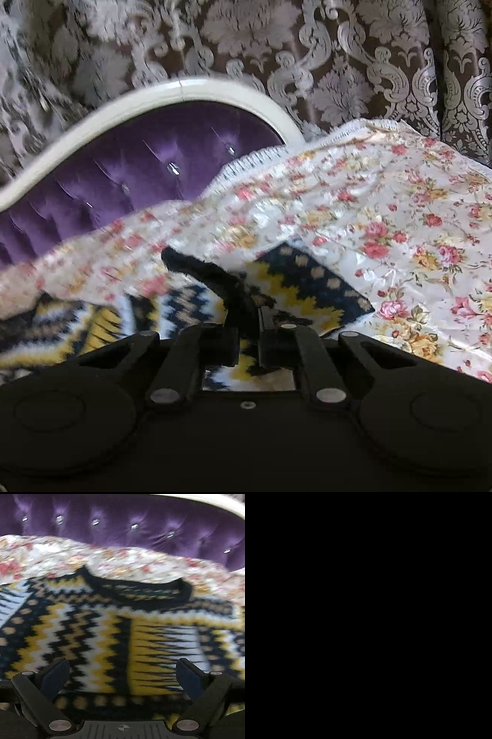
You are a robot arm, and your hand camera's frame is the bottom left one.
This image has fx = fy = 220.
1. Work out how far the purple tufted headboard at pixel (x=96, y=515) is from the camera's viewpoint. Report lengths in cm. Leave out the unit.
47.8
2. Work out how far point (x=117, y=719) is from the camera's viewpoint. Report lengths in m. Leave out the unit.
0.159
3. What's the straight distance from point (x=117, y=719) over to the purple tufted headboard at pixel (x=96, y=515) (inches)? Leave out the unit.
18.1
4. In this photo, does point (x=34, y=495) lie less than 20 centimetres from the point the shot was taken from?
no
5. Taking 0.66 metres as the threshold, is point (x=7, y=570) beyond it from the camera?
no
